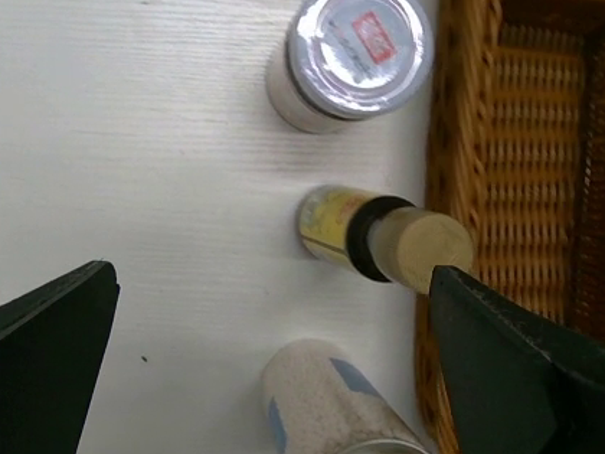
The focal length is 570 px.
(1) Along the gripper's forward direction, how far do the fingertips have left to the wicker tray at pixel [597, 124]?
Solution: Approx. 176 mm.
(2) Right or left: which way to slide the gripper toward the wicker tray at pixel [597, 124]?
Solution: Right.
